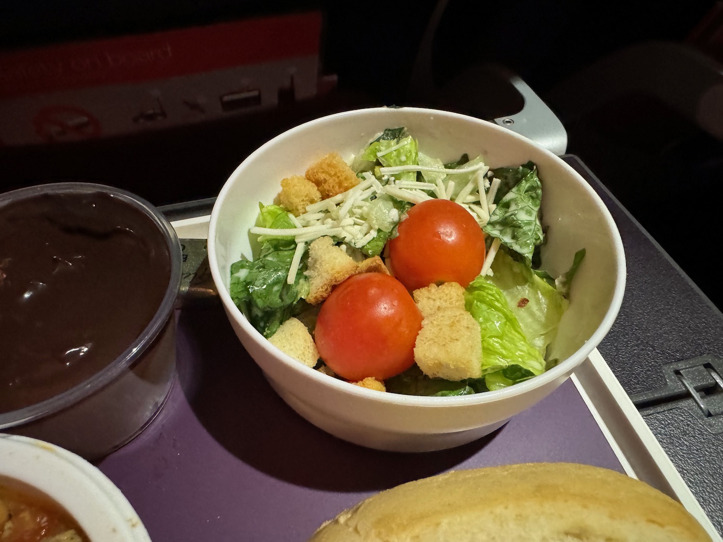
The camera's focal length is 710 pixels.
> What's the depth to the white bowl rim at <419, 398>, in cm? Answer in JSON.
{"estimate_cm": 17}
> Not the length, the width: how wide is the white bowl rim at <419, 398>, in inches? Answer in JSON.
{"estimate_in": 4}
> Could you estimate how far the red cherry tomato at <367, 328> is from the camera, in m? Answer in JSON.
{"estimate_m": 0.19}
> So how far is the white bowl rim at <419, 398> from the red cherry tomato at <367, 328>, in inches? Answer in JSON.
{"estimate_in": 1}
